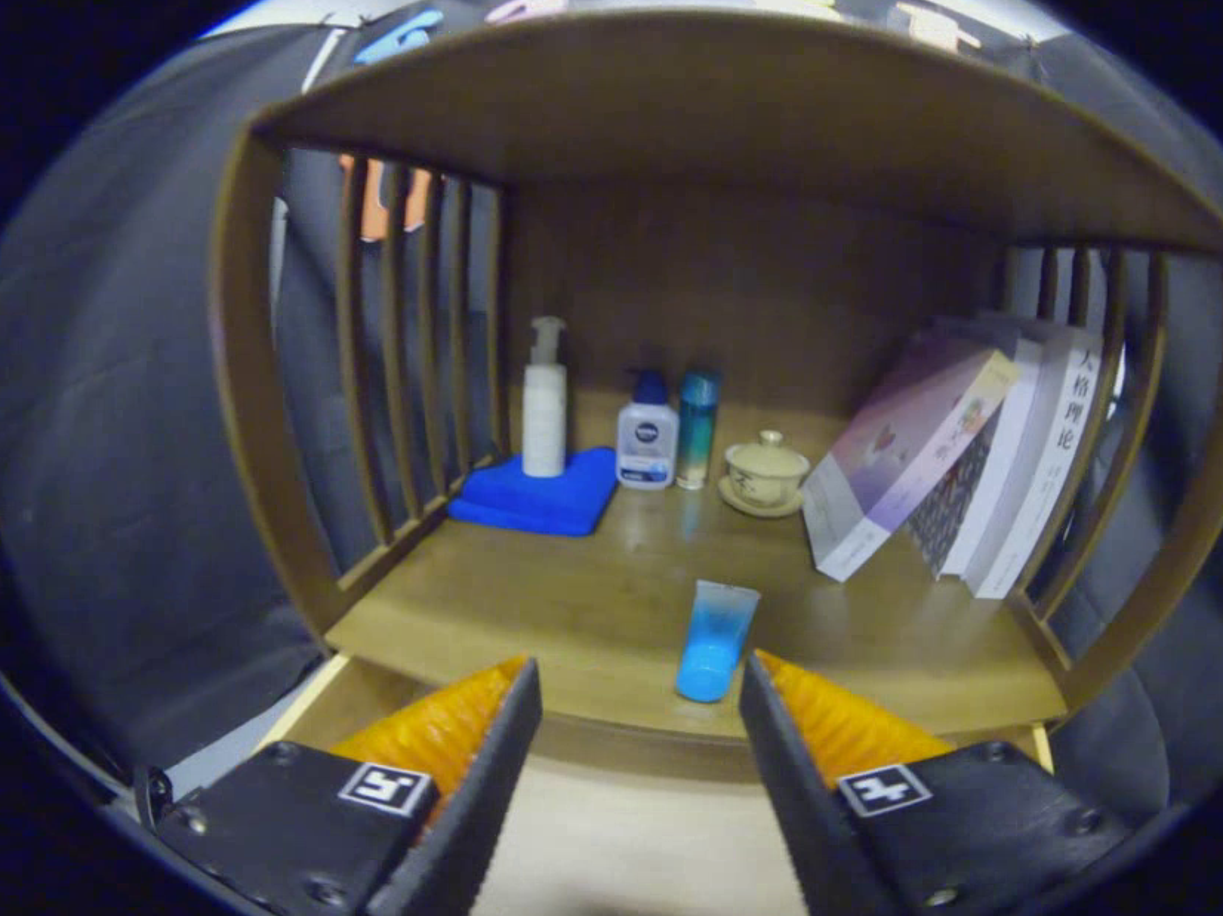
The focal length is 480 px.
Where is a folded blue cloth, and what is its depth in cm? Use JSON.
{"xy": [539, 497], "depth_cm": 41.6}
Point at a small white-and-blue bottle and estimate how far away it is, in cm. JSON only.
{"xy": [647, 438], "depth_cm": 47.4}
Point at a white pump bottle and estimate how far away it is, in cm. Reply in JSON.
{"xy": [544, 403], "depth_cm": 46.5}
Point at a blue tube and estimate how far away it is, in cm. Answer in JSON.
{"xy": [714, 640], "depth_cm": 25.8}
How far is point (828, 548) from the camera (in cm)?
36.7
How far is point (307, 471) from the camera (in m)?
0.936
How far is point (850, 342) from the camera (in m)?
0.441
